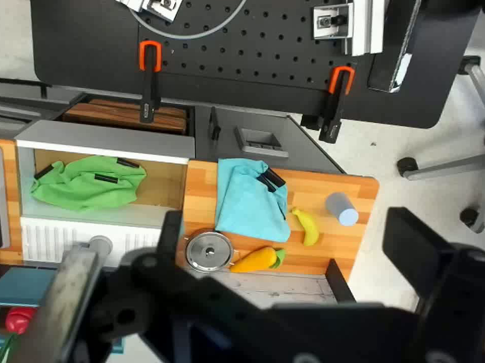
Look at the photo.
Q1. gripper aperture needed for the lid @ <208, 251>?
A1. It's about 10.0 cm across.

Q2. Let me know whether the blue cloth exceeds 26 cm in width. Yes or no?
A2. No

